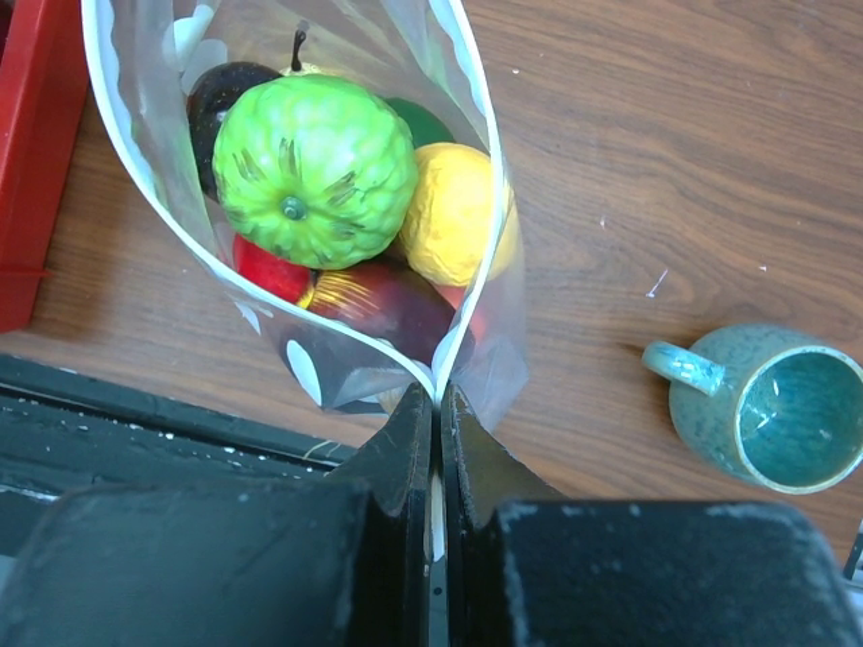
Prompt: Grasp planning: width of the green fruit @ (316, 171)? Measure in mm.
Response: about 68 millimetres

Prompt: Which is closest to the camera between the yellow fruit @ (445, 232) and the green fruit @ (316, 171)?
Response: the green fruit

